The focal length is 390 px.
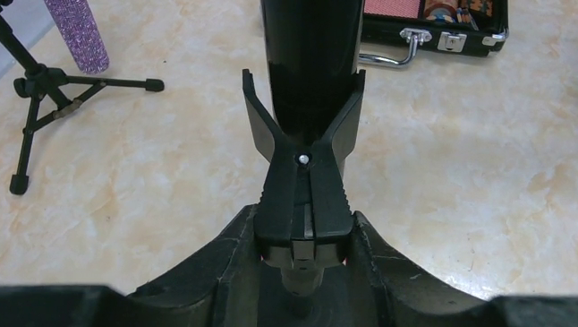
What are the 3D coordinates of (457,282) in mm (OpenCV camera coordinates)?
(147, 103, 328)

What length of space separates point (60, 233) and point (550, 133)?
51.8 cm

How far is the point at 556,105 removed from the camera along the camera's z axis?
41.8 cm

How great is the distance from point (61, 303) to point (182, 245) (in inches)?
13.99

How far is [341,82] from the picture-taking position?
0.147 meters

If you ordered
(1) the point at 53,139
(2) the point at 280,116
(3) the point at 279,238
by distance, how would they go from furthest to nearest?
(1) the point at 53,139, (2) the point at 280,116, (3) the point at 279,238

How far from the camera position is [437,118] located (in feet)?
1.389

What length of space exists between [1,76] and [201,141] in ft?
1.102

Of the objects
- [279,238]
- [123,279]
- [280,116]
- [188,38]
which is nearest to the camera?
[279,238]

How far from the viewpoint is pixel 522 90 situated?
43.3cm

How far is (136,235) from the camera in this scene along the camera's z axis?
0.383 m

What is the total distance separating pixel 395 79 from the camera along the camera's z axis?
18.10 inches

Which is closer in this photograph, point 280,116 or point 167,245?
point 280,116

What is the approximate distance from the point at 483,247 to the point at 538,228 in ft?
0.186

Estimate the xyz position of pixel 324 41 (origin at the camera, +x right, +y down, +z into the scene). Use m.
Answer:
(0.012, -0.041, 0.131)

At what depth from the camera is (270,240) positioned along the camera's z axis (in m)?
0.121

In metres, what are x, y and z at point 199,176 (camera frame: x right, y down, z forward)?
(-0.095, 0.013, 0.412)

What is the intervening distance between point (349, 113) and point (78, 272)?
333 millimetres

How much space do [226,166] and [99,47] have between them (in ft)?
0.695

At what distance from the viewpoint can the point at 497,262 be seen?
1.095ft

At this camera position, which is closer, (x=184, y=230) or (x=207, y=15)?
(x=184, y=230)

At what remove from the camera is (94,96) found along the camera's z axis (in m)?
0.491

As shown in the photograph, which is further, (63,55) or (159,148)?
(63,55)
